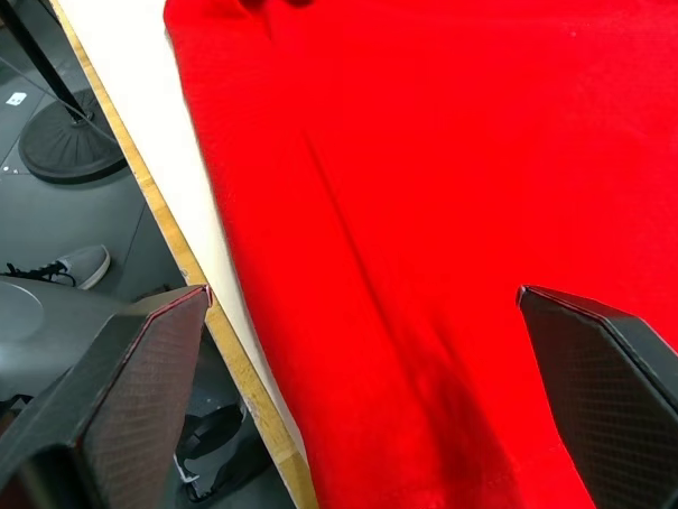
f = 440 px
- Pixel column 328, row 212 is further than pixel column 594, row 469 by how much? (in cm)
- 9.5 cm
- How much larger is the depth of the red cloth at column 433, row 210 than that of pixel column 188, row 345? (in cm)
- 7.8 cm
- What is the depth value of pixel column 212, row 93? (in cm)
- 19.4 cm
- Of pixel column 628, row 390 and pixel column 567, row 120, which one is farther from the camera?
- pixel column 567, row 120
